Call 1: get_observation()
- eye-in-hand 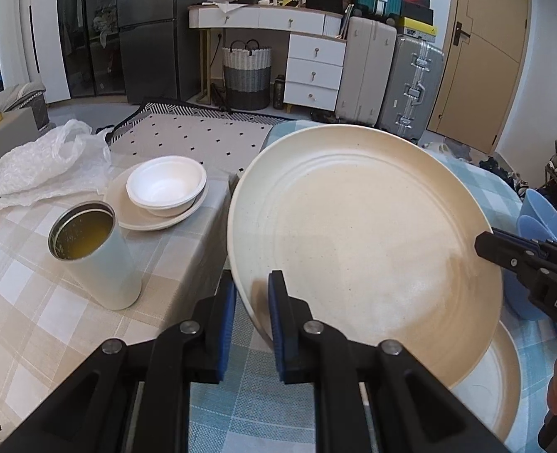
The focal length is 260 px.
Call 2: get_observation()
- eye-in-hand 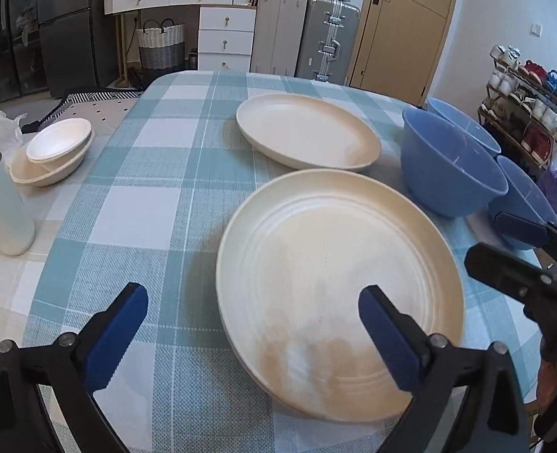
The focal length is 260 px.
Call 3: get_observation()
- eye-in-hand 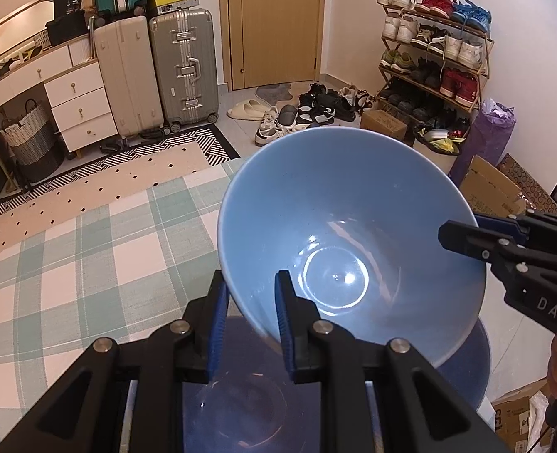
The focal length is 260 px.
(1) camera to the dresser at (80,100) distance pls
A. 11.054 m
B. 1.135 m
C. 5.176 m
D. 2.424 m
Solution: B.
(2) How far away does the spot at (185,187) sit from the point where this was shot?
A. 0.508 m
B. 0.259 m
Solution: A.
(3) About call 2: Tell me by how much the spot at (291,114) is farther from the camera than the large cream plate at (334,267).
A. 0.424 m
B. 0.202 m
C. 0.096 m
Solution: B.
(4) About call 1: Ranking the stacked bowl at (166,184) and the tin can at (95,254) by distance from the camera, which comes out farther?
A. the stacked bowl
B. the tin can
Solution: A.
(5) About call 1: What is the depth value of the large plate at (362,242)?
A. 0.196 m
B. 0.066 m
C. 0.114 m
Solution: A.
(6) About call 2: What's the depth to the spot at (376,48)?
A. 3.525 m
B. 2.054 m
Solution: B.
